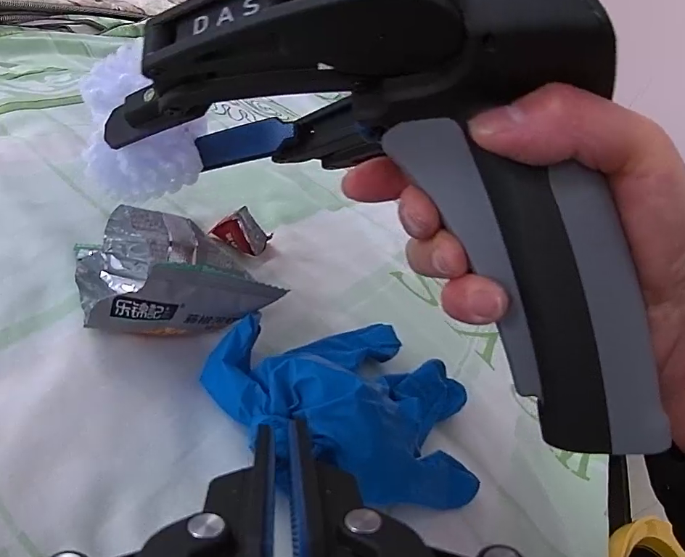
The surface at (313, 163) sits 43.9 centimetres from the camera.
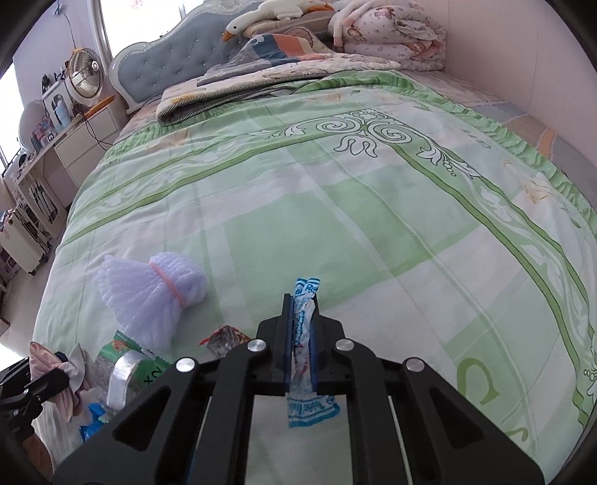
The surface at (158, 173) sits 30.3 centimetres from the camera.
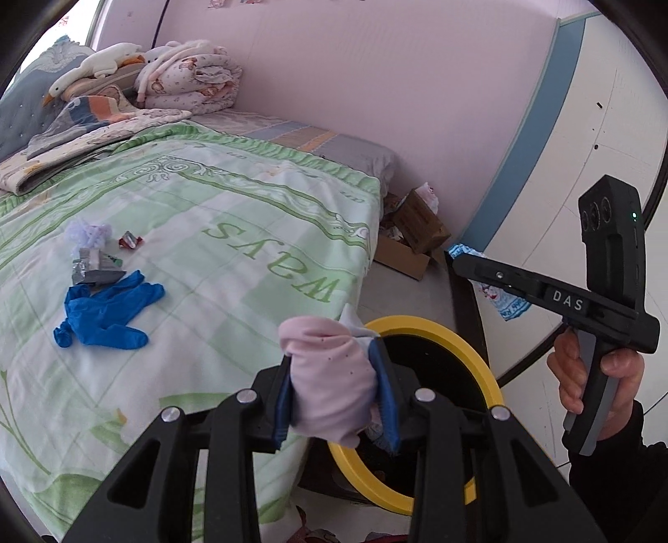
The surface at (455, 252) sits 18.8 centimetres from the camera.
